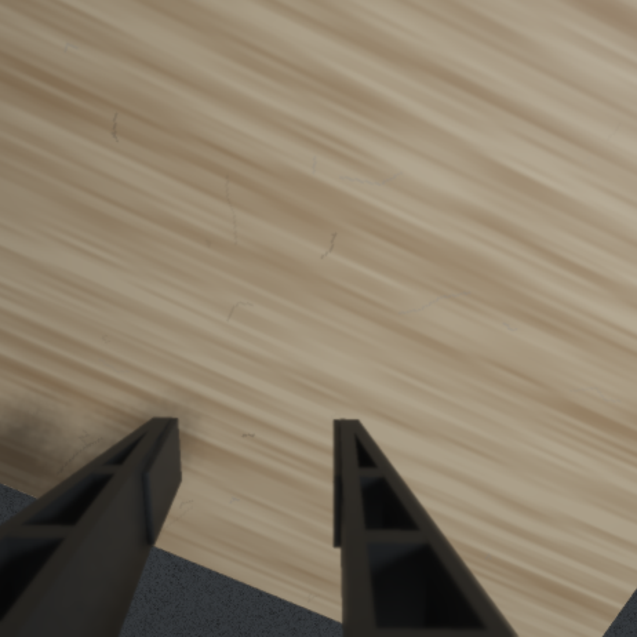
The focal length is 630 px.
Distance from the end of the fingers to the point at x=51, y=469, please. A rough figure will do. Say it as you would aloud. Twelve centimetres.
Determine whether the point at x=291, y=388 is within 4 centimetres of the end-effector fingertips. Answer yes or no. No.
